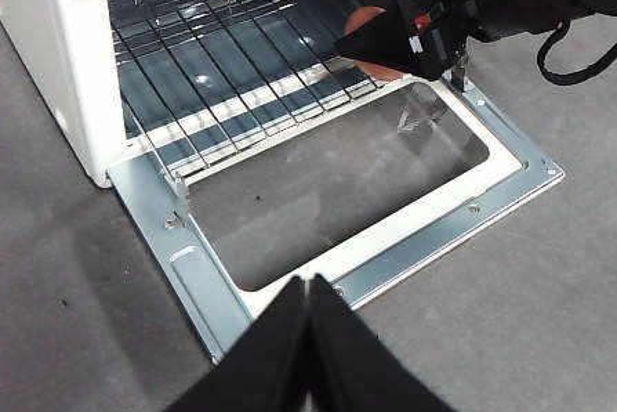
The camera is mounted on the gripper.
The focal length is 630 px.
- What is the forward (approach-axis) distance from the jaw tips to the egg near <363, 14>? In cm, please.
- approximately 36.6 centimetres
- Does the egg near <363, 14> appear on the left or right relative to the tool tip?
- right
